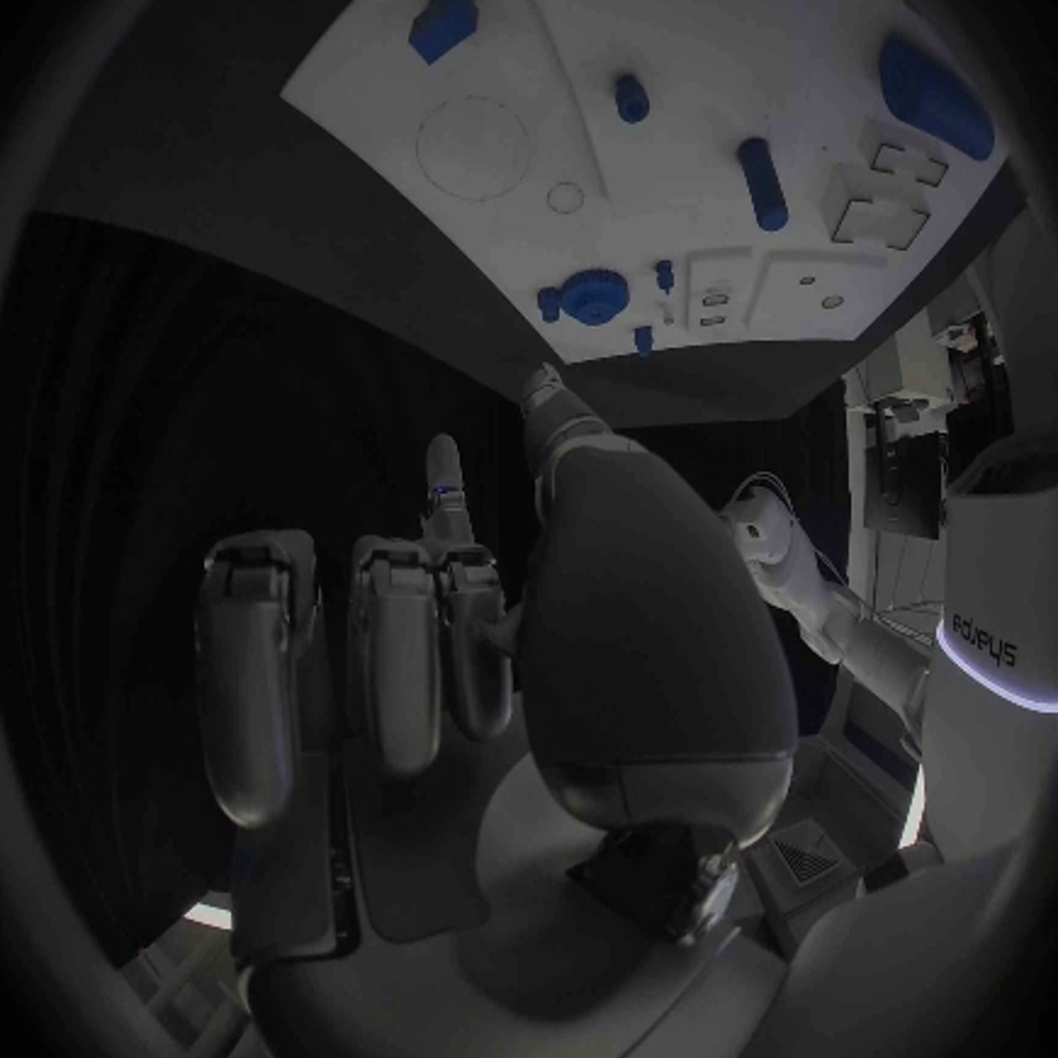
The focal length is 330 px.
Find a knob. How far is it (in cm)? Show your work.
Position in the image: (587, 297)
Endpoints: (594, 271), (594, 324)
Apparent size = 324 - 271 = 53 px
True size ~ 4.1 cm
Depth = focal length * true size / apparent size = 330 * 4.1 / 53 = 25.5 cm
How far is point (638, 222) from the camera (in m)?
0.179
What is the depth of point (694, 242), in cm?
18.7
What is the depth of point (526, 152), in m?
0.135
